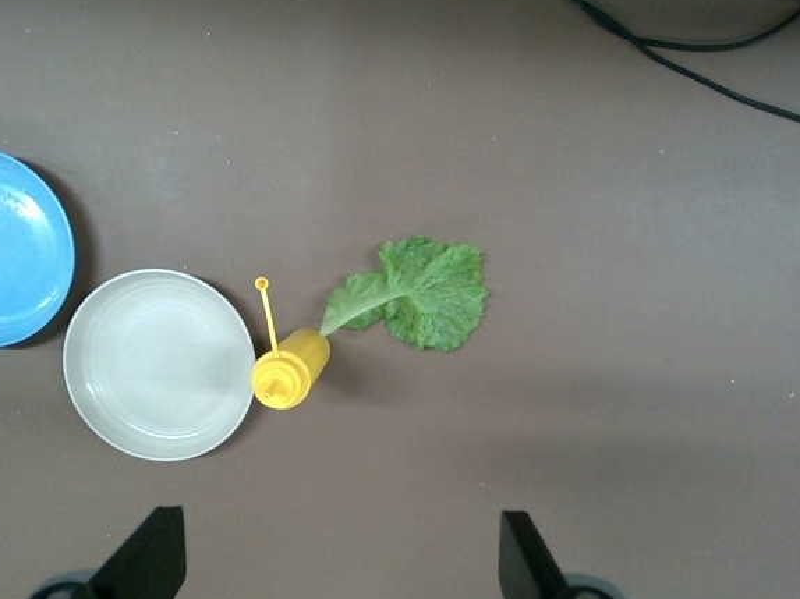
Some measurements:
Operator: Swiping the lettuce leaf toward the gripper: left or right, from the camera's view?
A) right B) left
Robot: B) left
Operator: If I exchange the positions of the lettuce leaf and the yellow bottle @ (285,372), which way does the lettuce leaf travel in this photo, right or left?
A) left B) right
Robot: A) left
